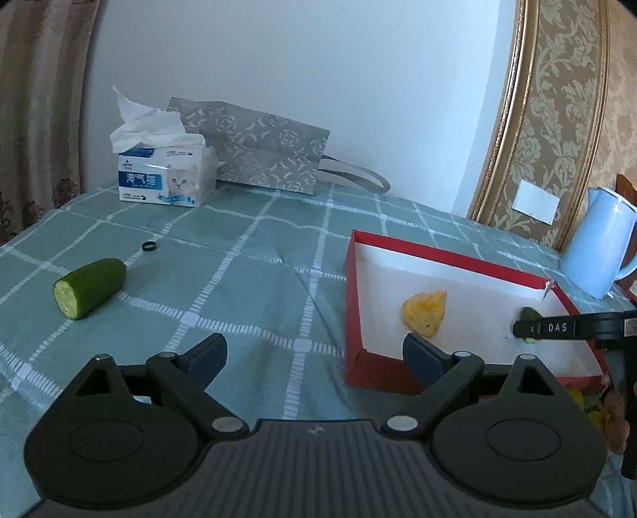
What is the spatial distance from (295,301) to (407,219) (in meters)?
0.335

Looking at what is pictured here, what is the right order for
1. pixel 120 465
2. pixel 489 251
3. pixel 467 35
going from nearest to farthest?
pixel 120 465 < pixel 489 251 < pixel 467 35

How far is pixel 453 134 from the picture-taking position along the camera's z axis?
691mm

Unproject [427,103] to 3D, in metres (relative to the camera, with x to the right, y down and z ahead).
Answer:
(0.294, -0.426, 0.660)

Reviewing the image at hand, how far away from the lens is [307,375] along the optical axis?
0.187 m

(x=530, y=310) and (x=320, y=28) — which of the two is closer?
(x=530, y=310)

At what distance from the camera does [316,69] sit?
0.641 meters

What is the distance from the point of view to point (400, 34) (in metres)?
0.574

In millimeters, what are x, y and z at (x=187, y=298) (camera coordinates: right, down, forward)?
(-104, 27, 226)

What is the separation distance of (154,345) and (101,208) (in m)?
0.266

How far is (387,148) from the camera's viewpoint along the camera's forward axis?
0.728 meters

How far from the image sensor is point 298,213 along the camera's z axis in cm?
42.5

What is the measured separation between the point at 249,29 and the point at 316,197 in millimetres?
546

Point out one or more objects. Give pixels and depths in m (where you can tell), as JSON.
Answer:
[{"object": "grey patterned paper bag", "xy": [263, 148], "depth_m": 0.466}, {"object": "light blue jug", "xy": [597, 247]}, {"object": "small black ring", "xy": [148, 247]}, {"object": "red-rimmed white tray", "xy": [438, 251], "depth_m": 0.332}, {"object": "tissue pack", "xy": [167, 179], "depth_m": 0.346}]

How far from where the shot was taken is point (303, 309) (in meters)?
0.244

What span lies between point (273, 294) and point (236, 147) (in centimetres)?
31.5

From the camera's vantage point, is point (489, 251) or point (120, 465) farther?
point (489, 251)

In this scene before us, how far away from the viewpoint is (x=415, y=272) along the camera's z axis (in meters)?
0.335
